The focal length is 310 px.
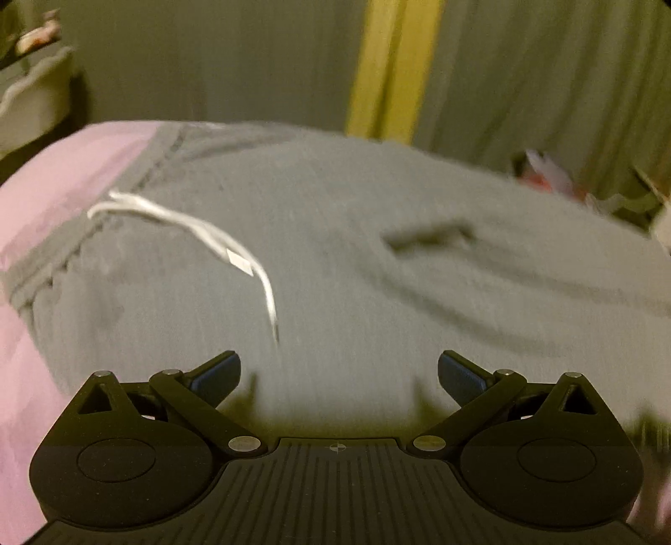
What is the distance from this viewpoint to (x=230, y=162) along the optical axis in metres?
0.310

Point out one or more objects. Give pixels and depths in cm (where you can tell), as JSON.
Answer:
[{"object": "grey curtain", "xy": [235, 63], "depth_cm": 88.9}, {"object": "pink sheet", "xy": [50, 184]}, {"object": "yellow strip", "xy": [390, 67], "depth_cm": 89.1}]

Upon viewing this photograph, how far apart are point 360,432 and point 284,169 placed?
0.260 metres

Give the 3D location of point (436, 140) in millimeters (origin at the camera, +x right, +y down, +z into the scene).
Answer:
(372, -535, 1089)

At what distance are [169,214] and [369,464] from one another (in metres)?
0.251

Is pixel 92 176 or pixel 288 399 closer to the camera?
pixel 288 399

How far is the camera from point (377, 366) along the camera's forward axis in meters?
0.201

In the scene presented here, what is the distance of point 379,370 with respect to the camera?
0.199 metres

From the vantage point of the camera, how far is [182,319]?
0.653ft

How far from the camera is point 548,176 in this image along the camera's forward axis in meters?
1.010

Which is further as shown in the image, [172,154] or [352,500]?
[172,154]

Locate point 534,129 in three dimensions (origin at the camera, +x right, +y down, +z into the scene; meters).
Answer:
(0.794, -0.607, 0.992)

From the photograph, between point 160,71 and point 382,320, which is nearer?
point 382,320

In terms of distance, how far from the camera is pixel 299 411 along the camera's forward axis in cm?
17.6

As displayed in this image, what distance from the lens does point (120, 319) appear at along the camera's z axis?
0.187m

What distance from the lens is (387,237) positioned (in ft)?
0.864

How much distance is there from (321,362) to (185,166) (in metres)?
0.256

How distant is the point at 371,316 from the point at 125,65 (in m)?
1.443
